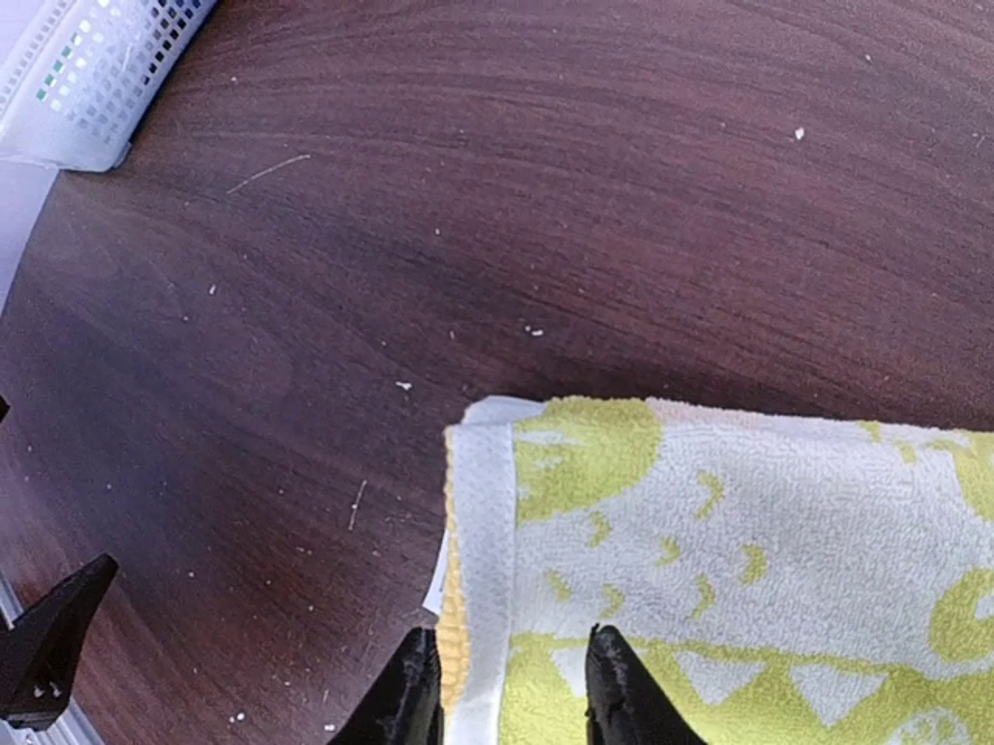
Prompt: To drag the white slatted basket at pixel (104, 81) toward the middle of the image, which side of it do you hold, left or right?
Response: Right.

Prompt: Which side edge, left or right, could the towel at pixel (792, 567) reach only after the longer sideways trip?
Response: Left.

